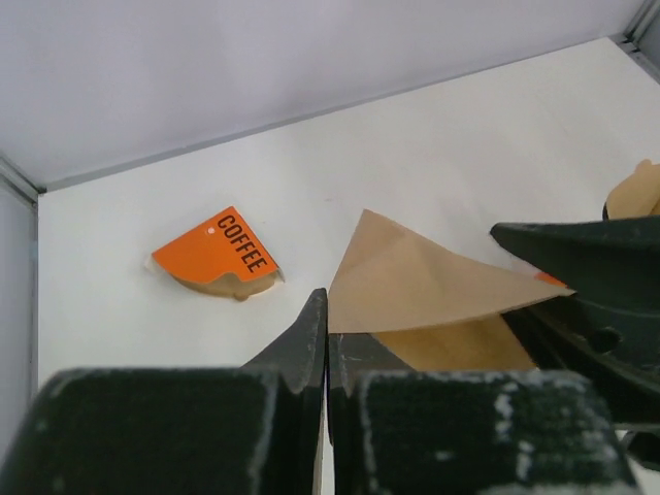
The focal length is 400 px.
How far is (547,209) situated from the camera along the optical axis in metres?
0.614

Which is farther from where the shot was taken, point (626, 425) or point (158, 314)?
point (158, 314)

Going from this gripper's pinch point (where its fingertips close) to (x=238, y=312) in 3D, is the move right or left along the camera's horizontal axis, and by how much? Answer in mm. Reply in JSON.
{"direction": "left", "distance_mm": 128}

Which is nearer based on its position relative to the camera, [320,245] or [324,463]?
[324,463]

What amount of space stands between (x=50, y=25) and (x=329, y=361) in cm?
60.8

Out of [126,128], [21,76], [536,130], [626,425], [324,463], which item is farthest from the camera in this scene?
[536,130]

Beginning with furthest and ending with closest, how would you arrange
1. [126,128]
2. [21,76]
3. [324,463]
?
[126,128]
[21,76]
[324,463]

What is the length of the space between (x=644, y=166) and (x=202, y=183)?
580 millimetres

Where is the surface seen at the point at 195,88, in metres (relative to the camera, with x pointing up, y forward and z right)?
(0.251, 0.620, -0.214)

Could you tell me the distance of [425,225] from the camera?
0.607 metres

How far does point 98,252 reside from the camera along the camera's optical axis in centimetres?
60.6

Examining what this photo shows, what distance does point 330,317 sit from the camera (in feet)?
0.378

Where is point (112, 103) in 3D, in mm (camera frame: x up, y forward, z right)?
(220, 597, -330)

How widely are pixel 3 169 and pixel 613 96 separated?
1.032 meters

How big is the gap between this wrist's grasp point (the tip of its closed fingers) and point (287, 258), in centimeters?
44.6

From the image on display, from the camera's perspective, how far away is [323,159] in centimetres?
67.4

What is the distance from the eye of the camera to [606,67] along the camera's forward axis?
75.7 cm

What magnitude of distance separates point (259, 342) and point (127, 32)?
17.36 inches

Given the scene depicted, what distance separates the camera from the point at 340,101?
73.4cm

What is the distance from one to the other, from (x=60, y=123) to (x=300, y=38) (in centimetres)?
38.3

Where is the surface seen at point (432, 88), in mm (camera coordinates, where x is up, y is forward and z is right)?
(302, 745, 184)

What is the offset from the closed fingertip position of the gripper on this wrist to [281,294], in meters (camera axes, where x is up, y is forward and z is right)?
(-0.044, 0.415, -0.072)

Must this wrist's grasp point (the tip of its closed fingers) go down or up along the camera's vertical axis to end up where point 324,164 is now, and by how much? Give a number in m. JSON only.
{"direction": "up", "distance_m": 0.160}

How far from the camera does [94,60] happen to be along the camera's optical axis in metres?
0.537

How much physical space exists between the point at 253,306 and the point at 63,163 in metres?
0.413

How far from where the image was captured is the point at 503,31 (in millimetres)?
714

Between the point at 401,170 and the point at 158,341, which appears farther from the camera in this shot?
the point at 401,170
